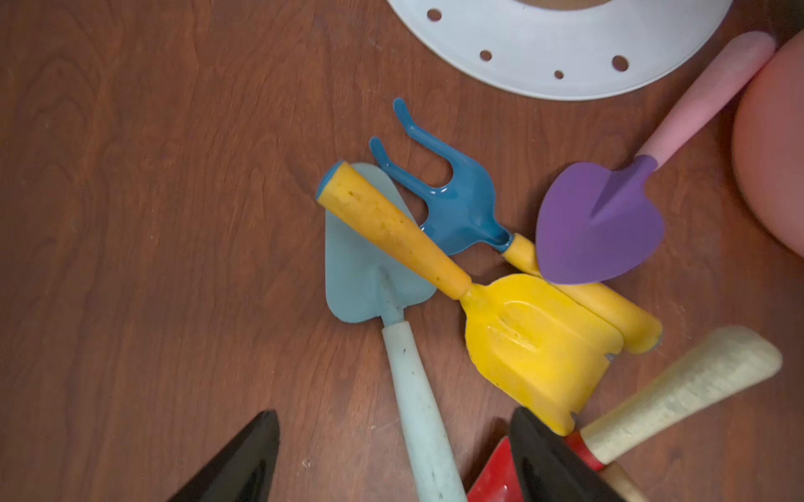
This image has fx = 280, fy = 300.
Between the yellow scoop at pixel <540, 344> and the purple trowel at pixel <599, 227>, the object the gripper's fingertips would have to travel farther to reach is the purple trowel.
For it to be horizontally centred in the picture, the white spool at pixel <537, 42> would have to travel to the left.
Sliding the white spool at pixel <537, 42> over to the yellow scoop at pixel <540, 344> would move it in the image in this vertical direction: down.
